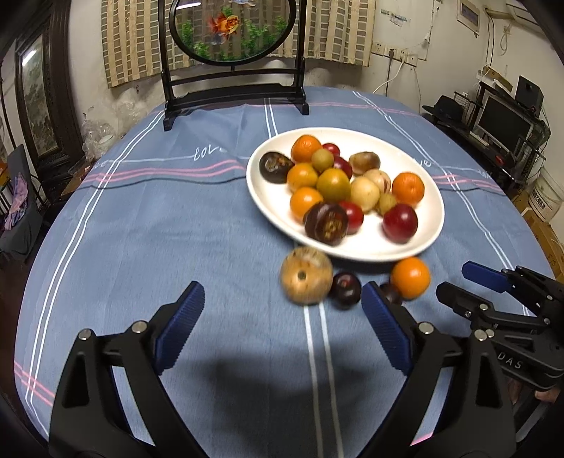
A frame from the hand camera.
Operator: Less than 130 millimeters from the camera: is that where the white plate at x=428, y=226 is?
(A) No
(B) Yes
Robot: A
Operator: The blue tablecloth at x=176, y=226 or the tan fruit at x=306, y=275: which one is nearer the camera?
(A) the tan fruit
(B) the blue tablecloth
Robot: A
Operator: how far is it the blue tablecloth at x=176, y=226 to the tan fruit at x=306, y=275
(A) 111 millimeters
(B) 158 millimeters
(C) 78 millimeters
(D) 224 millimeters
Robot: B
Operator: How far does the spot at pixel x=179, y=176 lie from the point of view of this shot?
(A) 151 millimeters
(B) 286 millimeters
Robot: B
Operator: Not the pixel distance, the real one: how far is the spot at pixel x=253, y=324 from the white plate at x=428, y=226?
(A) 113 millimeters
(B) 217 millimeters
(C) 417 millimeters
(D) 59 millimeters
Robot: B
